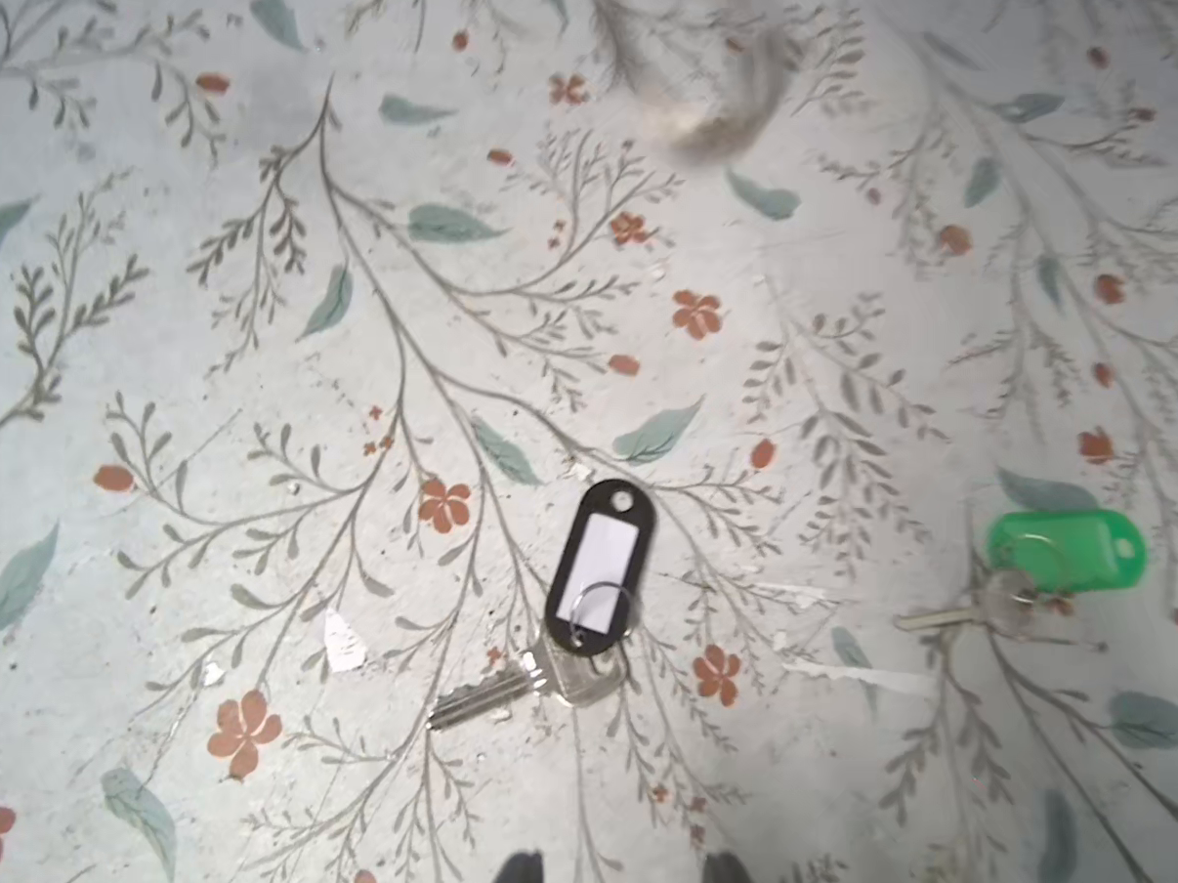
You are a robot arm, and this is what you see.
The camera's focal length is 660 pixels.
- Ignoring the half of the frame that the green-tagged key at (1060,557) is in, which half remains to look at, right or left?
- Left.
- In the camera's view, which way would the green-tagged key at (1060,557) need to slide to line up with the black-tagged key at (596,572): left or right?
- Left.
